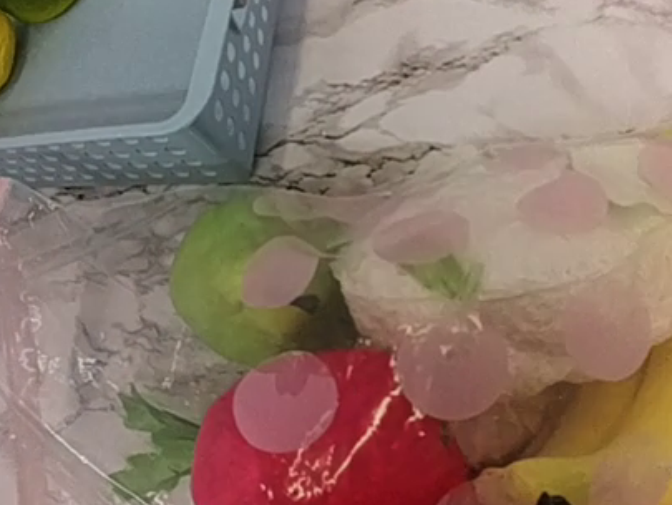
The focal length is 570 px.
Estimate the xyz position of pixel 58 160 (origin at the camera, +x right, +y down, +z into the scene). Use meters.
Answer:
(-0.137, -0.045, 0.258)

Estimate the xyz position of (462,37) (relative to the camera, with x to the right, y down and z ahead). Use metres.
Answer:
(0.065, -0.111, 0.277)

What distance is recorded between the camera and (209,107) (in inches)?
8.84

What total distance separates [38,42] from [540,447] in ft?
1.298

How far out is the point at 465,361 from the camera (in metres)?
0.127

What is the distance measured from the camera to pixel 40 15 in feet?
1.095

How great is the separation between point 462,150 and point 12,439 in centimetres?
29.4

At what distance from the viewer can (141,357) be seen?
27.6 cm

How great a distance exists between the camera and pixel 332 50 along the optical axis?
0.293 m

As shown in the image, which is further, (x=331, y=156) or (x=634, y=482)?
(x=331, y=156)

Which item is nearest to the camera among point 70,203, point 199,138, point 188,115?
point 188,115

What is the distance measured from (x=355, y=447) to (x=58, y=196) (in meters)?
0.269

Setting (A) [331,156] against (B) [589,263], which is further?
(A) [331,156]

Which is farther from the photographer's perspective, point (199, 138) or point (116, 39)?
point (116, 39)

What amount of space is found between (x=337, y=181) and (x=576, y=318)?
0.523ft

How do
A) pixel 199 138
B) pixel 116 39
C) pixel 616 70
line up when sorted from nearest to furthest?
pixel 199 138, pixel 616 70, pixel 116 39

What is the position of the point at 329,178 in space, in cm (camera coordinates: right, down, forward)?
(-0.3, -3.6, 27.5)

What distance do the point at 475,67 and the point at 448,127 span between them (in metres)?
0.036

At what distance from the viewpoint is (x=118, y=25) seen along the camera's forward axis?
0.334 meters

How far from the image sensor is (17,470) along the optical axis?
0.279 meters

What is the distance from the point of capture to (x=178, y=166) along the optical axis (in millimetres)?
258

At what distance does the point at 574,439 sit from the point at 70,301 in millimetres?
265

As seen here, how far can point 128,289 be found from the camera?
0.943 ft
